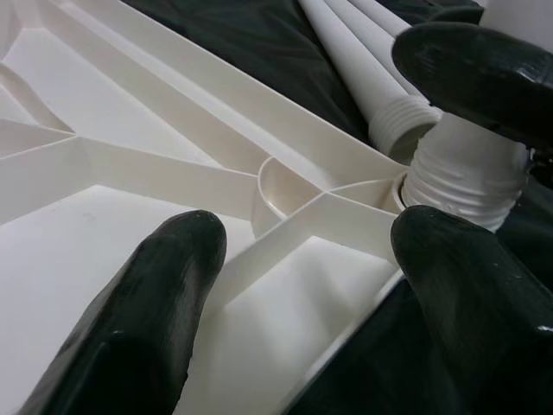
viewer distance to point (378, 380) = 15.8 centimeters.
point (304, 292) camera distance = 16.3 centimeters.
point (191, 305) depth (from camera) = 7.3 centimeters.
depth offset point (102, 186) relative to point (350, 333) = 4.3 centimeters.
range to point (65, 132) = 18.2 centimeters.
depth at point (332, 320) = 15.4 centimeters.
